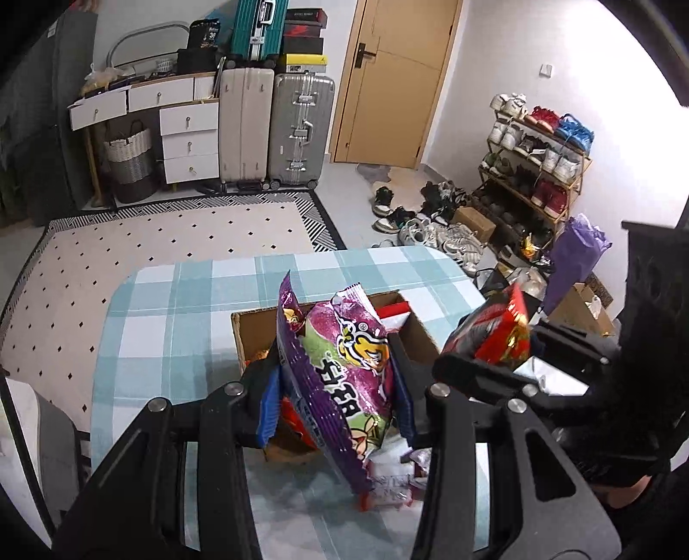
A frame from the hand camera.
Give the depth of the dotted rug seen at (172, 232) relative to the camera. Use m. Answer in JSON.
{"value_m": 1.209}
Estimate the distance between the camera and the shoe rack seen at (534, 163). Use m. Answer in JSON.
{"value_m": 1.123}
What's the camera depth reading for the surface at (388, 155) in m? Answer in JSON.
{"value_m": 2.266}
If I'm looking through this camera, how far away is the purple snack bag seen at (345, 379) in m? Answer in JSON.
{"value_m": 0.090}
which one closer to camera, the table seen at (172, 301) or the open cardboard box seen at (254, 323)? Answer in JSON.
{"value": "open cardboard box"}
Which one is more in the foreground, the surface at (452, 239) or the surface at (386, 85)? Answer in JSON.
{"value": "surface at (452, 239)"}
